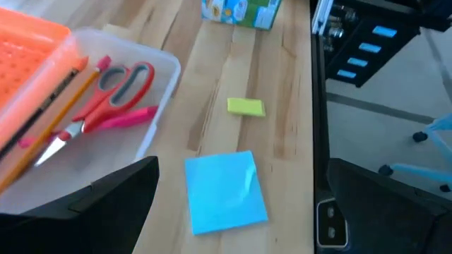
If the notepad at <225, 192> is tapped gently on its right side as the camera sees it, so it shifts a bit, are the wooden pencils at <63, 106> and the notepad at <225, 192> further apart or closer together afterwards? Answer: closer together
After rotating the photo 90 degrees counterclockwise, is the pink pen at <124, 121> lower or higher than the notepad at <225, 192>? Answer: lower
